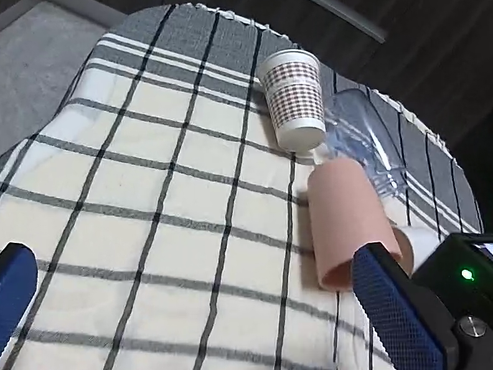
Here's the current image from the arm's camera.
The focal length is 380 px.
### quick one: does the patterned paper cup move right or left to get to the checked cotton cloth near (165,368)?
left

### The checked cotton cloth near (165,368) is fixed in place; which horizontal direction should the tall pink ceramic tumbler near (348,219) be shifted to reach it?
left

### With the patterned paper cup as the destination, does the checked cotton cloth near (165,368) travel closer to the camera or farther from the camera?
farther

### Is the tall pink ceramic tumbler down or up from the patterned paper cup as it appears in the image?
down

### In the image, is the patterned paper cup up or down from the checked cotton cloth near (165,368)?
up

